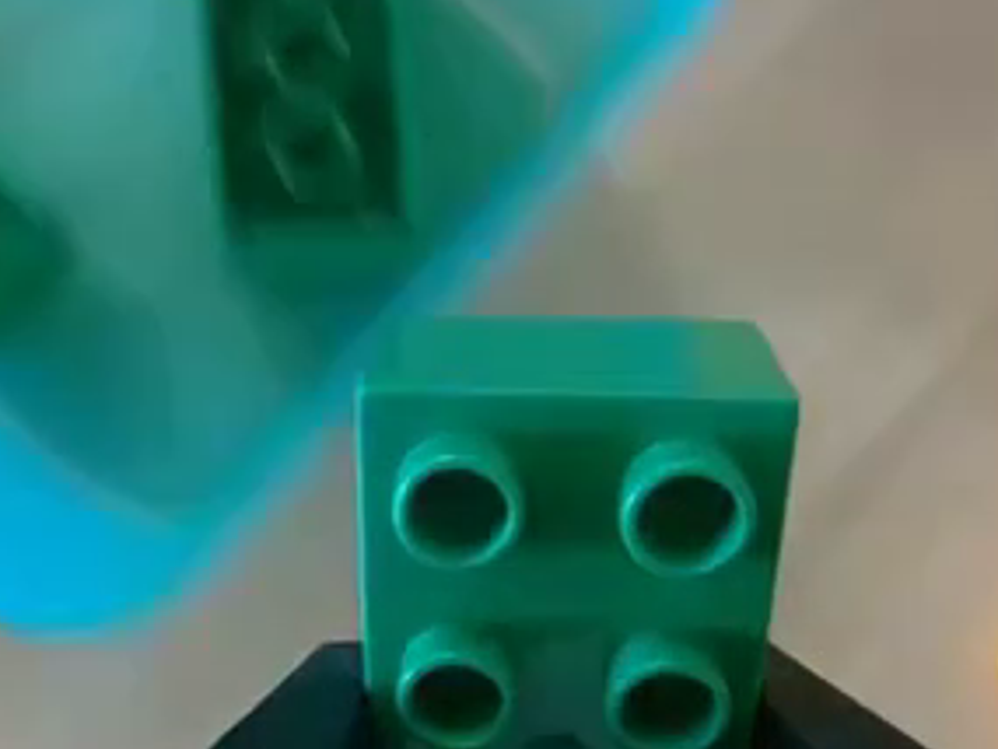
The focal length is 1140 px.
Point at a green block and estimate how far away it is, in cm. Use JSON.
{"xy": [569, 442], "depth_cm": 8.1}
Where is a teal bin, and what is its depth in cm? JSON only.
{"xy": [33, 145], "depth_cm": 19.8}
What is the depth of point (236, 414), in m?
0.20
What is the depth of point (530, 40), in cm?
20.2
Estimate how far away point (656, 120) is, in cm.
20.3
